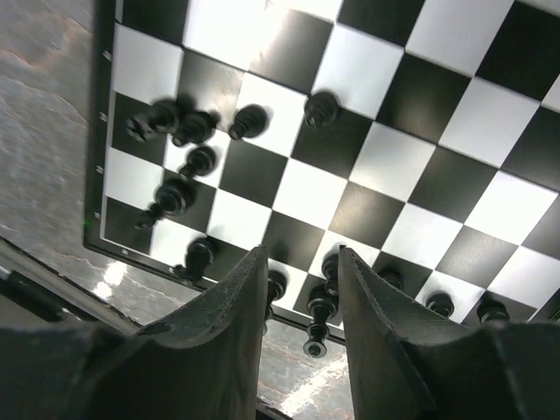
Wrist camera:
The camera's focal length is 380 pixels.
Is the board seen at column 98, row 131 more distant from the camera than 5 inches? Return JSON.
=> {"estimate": true}
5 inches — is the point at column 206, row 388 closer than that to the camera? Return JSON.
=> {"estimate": true}
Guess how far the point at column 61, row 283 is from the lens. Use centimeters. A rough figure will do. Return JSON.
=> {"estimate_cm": 30}
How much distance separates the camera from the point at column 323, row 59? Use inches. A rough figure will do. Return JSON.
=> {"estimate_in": 7}
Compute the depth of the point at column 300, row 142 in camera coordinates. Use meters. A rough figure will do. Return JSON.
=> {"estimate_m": 0.19}
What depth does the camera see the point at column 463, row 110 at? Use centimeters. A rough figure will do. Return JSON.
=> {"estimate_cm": 16}
